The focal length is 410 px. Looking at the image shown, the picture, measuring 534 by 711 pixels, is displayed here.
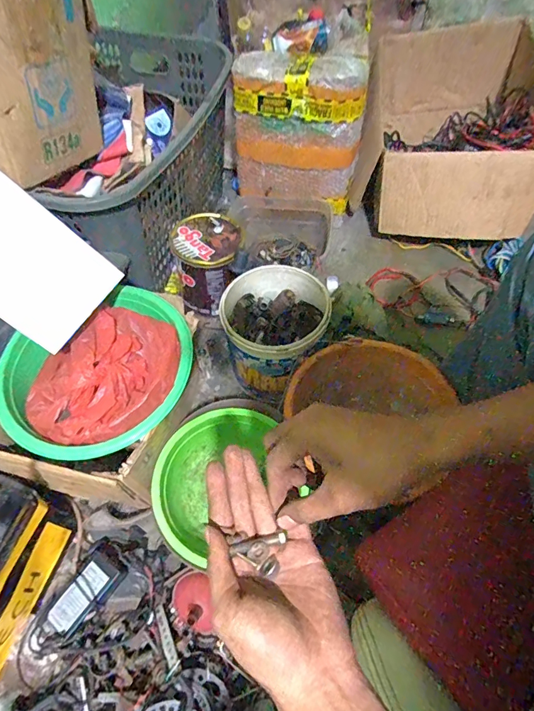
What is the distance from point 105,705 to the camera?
20.51 inches

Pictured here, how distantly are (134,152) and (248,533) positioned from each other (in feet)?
2.084

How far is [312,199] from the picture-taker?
3.102 feet

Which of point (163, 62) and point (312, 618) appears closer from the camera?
point (312, 618)

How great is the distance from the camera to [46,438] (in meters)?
0.543

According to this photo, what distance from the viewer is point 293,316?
0.715 m

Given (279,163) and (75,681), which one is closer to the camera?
(75,681)

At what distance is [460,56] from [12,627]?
4.868 ft

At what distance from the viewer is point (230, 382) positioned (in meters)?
0.820

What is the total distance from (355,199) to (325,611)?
86.5cm

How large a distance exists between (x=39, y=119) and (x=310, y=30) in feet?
1.771

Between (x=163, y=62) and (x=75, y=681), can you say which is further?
(x=163, y=62)

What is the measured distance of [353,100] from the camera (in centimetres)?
76.1

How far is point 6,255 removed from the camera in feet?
1.791

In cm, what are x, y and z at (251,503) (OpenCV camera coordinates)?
(-1.3, 12.1, 33.7)

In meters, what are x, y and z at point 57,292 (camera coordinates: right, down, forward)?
(-0.294, -0.089, 0.579)

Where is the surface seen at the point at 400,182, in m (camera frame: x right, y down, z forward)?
(0.280, -0.361, 0.864)

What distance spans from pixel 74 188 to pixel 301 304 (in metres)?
0.418

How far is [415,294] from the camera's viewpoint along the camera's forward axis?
89.6 cm

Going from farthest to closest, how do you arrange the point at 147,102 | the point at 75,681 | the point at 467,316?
1. the point at 467,316
2. the point at 147,102
3. the point at 75,681

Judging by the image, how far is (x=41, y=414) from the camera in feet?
1.851

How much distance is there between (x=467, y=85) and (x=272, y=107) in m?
0.651

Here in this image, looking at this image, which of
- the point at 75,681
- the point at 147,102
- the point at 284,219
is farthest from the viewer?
the point at 284,219
